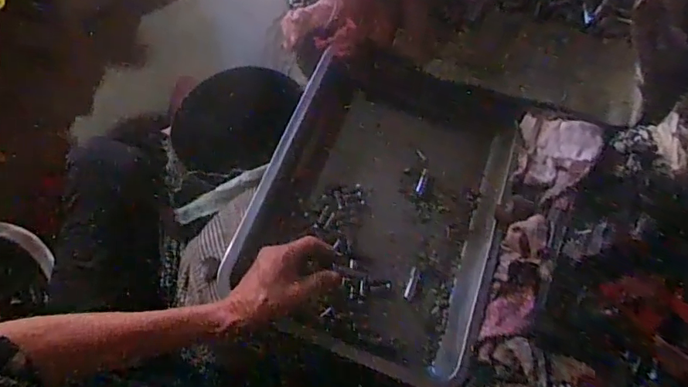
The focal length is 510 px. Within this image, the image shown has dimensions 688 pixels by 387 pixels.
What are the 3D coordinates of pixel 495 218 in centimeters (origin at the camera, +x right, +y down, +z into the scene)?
(17.9, 2.9, 60.5)

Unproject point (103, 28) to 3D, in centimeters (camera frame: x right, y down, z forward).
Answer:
(-55.9, -38.3, 114.9)

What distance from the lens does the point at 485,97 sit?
2.261 ft

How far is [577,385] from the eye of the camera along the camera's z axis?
1.779ft

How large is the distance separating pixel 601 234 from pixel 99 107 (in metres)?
1.07

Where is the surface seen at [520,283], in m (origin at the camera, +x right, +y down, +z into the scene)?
(0.194, 0.098, 0.568)

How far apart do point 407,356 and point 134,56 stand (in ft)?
3.30

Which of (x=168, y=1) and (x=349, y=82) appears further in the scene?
(x=168, y=1)

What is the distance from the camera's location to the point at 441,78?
0.70 metres

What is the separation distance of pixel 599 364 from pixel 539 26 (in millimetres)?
433

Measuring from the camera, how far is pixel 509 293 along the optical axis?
1.859 ft

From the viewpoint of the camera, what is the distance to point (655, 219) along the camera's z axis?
50.5 cm

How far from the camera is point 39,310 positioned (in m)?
0.90

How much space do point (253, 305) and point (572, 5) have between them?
57.2 centimetres

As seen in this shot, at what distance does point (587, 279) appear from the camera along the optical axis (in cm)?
55.9

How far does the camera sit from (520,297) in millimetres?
563

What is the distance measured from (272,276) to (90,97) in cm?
89.2

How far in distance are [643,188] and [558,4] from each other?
302mm

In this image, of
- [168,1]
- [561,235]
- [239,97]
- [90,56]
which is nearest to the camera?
[561,235]

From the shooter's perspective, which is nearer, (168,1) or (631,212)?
(631,212)

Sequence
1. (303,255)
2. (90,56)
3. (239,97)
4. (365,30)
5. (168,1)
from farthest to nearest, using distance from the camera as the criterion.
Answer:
1. (168,1)
2. (90,56)
3. (239,97)
4. (365,30)
5. (303,255)

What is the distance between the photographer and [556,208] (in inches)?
23.76

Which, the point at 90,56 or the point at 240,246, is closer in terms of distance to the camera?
the point at 240,246
